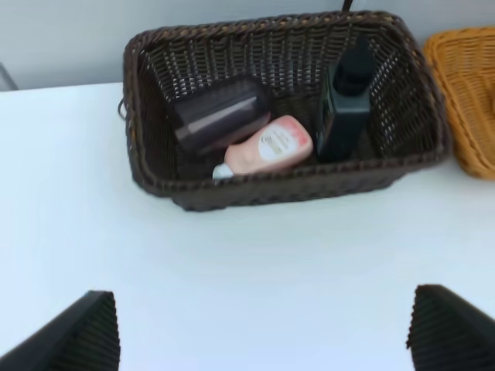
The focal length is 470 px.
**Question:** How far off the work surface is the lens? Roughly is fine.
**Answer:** It's 478mm up.

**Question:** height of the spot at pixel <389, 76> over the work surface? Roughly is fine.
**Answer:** Its height is 69mm.

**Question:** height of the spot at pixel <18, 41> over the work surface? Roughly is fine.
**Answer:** It's 42mm up.

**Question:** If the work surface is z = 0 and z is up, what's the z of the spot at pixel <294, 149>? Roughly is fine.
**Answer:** Its height is 53mm.

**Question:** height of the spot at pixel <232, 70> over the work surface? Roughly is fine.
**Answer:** It's 59mm up.

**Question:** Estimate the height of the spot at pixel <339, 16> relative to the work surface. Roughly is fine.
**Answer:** It's 113mm up.

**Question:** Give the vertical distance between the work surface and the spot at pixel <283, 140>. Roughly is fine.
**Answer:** It's 55mm up.

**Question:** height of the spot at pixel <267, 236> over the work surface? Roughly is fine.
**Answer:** It's 0mm up.

